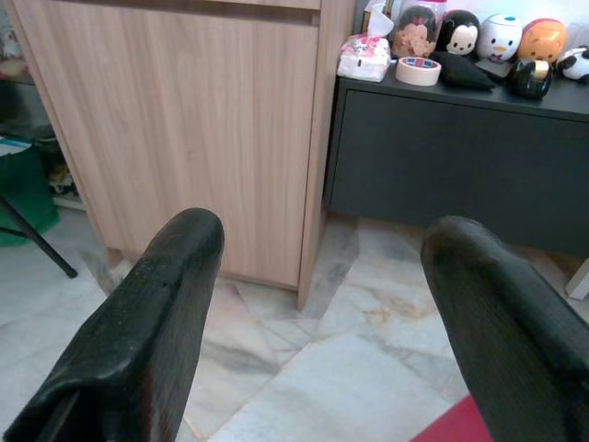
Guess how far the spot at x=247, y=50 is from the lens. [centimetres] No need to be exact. 60 cm
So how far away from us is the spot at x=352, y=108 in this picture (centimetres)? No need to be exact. 80 cm
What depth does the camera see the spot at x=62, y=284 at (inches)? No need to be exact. 39 in
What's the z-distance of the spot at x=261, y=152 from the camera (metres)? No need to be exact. 0.72 m
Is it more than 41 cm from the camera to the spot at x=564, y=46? Yes
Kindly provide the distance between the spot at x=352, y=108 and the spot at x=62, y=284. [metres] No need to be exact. 0.88 m
